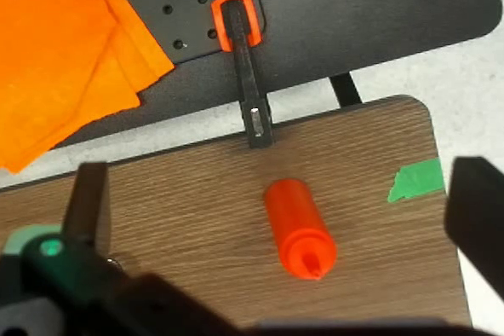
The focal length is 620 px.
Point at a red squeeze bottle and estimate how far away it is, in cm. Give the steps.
Pixel: (303, 240)
Endpoints: (275, 241), (321, 219)
Apparent size = √((321 - 275)² + (241 - 219)²) = 51 px
True size ≈ 3.3 cm
Distance = focal length · true size / apparent size = 620 · 3.3 / 51 = 40.1 cm
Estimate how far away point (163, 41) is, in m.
0.439
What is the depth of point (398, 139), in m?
0.453
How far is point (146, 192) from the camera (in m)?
0.482
